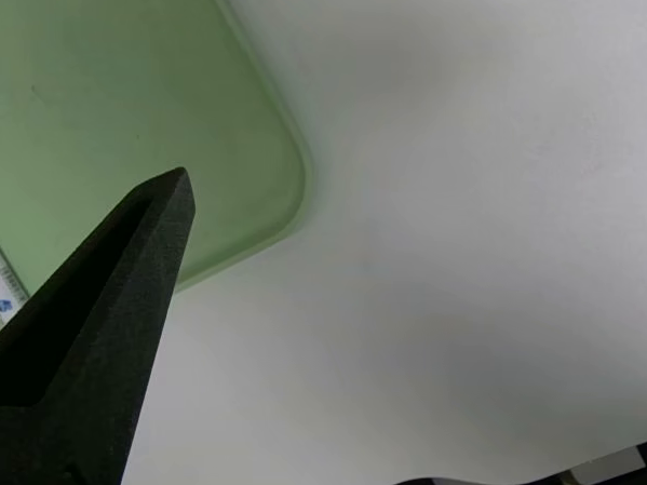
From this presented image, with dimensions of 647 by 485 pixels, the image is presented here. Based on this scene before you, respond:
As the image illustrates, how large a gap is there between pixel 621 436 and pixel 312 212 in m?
0.181

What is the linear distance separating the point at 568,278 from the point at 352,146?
0.113 m

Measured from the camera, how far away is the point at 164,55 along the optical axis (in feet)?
1.060

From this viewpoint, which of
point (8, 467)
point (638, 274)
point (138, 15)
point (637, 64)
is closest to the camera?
point (8, 467)

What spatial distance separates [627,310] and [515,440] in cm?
8.5

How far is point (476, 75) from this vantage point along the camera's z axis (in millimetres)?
289

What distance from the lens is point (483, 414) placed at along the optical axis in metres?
0.337

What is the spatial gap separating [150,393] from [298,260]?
0.383ft

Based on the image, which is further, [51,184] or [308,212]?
[51,184]

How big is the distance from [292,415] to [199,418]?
5.2 cm

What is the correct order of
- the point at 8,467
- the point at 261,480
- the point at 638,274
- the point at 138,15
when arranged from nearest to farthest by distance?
1. the point at 8,467
2. the point at 638,274
3. the point at 138,15
4. the point at 261,480

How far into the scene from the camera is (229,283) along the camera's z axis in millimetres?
352

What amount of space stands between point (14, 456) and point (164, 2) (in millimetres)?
278

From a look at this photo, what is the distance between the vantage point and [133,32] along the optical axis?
32.4 cm

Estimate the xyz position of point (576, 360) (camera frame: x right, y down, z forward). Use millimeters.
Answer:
(117, 55, 315)

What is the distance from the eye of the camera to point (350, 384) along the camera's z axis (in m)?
0.351

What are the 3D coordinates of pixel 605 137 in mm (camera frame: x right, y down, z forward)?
(118, -44, 282)

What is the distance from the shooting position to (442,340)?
33.1 centimetres

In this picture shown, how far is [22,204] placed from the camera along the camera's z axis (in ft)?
1.207

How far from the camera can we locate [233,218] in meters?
0.339

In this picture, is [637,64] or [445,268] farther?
[445,268]

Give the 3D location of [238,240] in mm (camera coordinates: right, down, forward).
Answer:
(-40, -1, 342)
